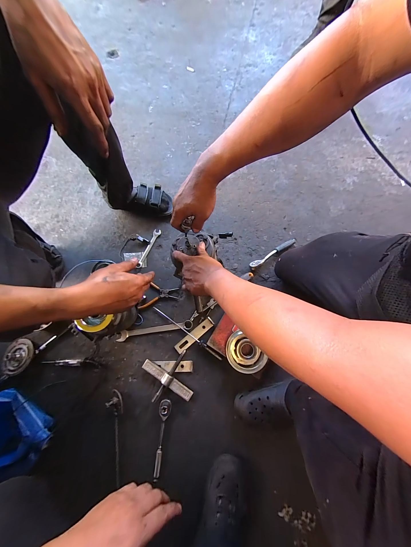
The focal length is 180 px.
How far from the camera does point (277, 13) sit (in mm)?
1093

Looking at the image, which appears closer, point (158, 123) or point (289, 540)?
point (289, 540)

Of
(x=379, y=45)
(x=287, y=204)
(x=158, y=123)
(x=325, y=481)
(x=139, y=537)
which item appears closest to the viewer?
(x=379, y=45)

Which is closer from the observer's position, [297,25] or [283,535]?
[283,535]

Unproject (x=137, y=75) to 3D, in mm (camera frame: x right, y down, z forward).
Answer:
(-357, -1044, 975)

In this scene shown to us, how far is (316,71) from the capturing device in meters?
0.22

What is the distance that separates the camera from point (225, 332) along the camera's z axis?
0.58 metres

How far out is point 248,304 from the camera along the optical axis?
0.23m

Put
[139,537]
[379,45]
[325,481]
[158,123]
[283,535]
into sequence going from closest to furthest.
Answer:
[379,45], [139,537], [325,481], [283,535], [158,123]

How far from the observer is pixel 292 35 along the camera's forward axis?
3.415 ft

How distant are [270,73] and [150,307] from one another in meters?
1.34

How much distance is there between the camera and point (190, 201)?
13.74 inches

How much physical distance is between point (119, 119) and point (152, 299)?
2.928 ft

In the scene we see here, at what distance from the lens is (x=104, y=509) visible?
0.840ft

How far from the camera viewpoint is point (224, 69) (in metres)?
0.98

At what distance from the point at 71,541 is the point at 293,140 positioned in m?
0.61

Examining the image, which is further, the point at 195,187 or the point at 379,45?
the point at 195,187

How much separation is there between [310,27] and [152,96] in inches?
38.62

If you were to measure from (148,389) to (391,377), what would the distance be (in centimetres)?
63.3

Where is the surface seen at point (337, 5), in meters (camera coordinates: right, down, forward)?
(0.559, -1.132, 0.780)

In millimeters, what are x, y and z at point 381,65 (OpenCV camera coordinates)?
(186, -221, 196)

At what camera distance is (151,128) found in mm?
874

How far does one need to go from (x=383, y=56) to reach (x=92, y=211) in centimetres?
85.5
